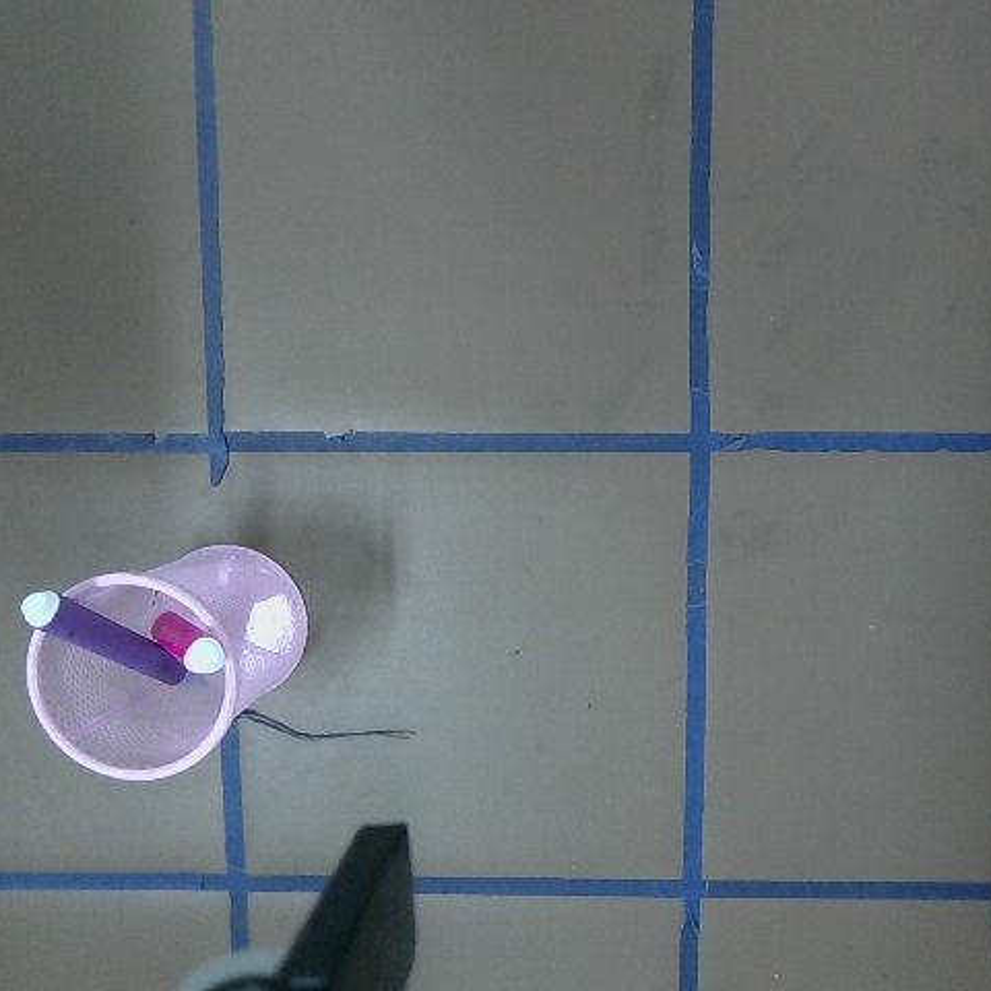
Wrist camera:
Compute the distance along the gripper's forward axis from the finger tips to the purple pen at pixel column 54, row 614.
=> 20.8 cm
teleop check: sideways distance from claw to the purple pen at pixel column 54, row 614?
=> left 23.3 cm
